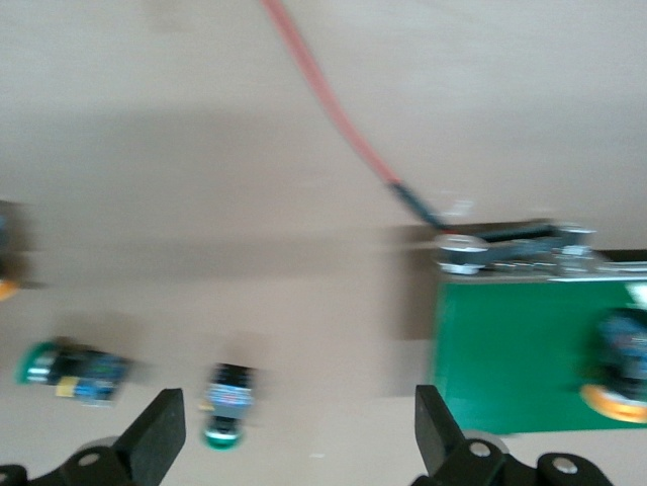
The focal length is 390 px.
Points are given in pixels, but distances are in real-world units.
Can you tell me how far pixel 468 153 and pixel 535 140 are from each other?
5.3 centimetres

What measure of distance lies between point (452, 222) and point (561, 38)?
15.1cm

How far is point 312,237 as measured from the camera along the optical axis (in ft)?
1.083

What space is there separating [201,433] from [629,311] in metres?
0.410

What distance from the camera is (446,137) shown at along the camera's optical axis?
0.987 ft

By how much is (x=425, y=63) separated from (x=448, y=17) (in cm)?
3.2

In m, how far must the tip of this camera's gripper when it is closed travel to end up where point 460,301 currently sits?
0.161

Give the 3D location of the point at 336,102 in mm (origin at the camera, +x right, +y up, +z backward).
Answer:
(7, 106, -288)

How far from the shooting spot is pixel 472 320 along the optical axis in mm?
289

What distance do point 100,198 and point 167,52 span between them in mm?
125

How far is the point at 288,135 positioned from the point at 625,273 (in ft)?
0.881

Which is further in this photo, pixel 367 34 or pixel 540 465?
pixel 367 34

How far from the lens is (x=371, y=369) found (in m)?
0.389

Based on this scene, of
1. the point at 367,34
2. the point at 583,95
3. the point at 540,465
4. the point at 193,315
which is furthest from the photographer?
the point at 193,315

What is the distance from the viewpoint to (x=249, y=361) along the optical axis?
38.0 centimetres

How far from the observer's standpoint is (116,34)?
10.42 inches

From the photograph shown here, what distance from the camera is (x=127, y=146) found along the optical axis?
0.965 feet

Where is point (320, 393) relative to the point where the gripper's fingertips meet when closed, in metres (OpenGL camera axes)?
(0.005, -0.087, -0.235)

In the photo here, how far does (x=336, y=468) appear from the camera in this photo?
0.444 meters

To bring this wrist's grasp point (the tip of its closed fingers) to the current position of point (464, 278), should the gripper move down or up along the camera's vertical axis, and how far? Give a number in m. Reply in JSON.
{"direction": "up", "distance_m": 0.040}

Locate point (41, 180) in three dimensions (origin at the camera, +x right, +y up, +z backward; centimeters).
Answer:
(-22.1, 5.2, -30.2)

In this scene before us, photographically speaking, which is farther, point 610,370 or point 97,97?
point 610,370

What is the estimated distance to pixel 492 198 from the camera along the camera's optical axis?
0.322 meters

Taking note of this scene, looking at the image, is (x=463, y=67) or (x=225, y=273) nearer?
(x=463, y=67)

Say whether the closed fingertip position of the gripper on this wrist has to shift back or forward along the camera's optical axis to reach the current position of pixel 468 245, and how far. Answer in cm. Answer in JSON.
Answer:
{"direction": "forward", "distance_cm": 10.5}

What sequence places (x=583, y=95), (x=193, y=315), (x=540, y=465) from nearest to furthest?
(x=540, y=465)
(x=583, y=95)
(x=193, y=315)

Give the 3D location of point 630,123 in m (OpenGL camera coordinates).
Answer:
(0.236, 0.097, -0.302)
